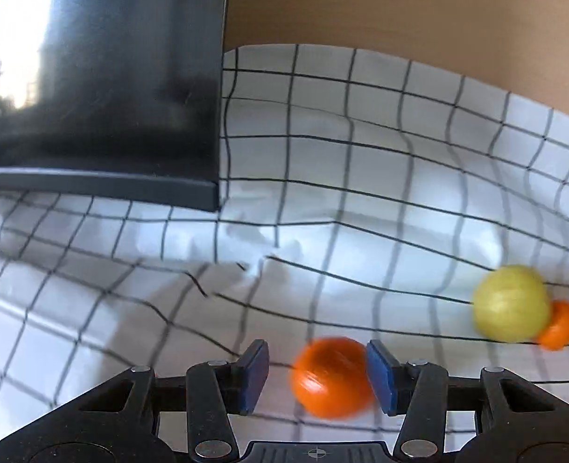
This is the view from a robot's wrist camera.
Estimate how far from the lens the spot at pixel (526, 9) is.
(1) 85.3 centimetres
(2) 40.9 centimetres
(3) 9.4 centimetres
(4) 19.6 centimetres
(4) 19.6 centimetres
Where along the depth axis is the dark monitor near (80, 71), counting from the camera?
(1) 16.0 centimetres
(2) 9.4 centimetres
(1) 16.0 centimetres
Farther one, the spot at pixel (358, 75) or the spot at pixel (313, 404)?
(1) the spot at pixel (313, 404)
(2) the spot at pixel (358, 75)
(2) the spot at pixel (358, 75)
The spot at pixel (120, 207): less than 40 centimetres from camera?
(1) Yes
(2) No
(1) Yes
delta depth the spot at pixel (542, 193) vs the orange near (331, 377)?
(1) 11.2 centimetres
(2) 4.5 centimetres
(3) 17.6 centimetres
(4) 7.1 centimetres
(1) 11.2 centimetres
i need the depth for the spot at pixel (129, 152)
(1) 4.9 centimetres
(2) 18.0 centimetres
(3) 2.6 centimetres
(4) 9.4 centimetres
(2) 18.0 centimetres
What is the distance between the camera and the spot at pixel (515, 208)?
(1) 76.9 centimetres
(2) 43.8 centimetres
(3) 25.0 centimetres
(3) 25.0 centimetres
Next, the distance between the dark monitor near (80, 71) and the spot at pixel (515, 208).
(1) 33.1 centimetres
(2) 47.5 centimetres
(1) 33.1 centimetres
